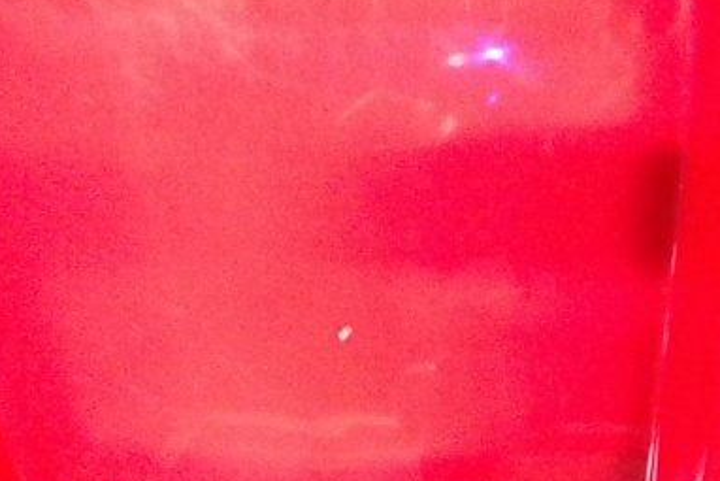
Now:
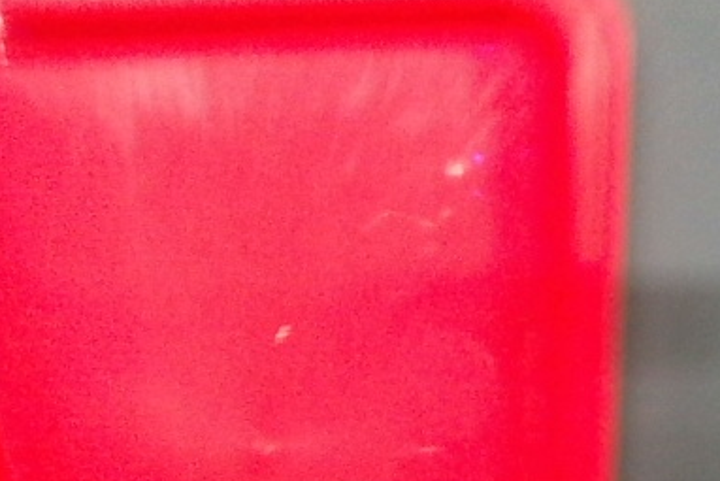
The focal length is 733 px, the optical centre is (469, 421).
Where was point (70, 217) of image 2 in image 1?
[84, 201]
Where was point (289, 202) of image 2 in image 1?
[358, 187]
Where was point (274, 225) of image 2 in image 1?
[338, 214]
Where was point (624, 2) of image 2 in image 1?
out of view
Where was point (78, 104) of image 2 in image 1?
[87, 57]
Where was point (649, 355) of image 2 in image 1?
out of view
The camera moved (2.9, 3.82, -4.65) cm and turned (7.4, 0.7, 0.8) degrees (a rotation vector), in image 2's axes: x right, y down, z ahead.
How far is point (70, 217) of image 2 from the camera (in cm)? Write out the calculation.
In image 1: (84, 201)
Lens distortion: small
Without the rotation = (84, 201) rotated by (-7.4, -0.7, -0.8) degrees = (82, 305)
Shift in y = 305 − 217 = 88 px
Pixels from centre = 305 − 421 = -116 px
Depth = (focal length × move down − pixels from centre × move ahead) / shift = (733 × 3.82 − (-116) × (-4.65)) / 88 = (2800.06 − 539.4) / 88 = 2260.66 / 88 = 25.7 cm
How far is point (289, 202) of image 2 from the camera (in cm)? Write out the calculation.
In image 1: (358, 187)
Lens distortion: small
Without the rotation = (358, 187) rotated by (-7.4, -0.7, -0.8) degrees = (350, 289)
Shift in y = 289 − 202 = 87 px
Pixels from centre = 289 − 421 = -132 px
Depth = (focal length × move down − pixels from centre × move ahead) / shift = (733 × 3.82 − (-132) × (-4.65)) / 87 = (2800.06 − 613.8) / 87 = 2186.26 / 87 = 25.1 cm
